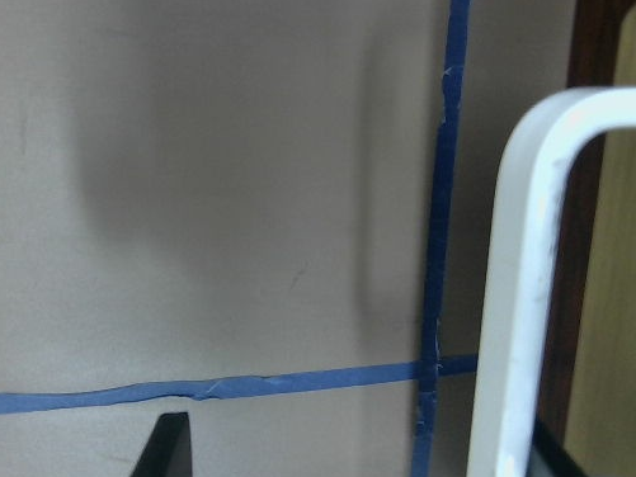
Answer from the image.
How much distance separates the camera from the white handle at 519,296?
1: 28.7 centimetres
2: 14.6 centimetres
2
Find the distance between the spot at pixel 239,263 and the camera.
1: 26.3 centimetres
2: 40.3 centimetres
1
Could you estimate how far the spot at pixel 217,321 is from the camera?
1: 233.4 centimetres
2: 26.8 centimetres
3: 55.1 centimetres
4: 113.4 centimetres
2
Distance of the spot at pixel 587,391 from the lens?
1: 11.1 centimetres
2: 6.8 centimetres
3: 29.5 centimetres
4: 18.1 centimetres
4
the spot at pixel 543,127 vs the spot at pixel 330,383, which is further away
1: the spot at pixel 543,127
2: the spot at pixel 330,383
2
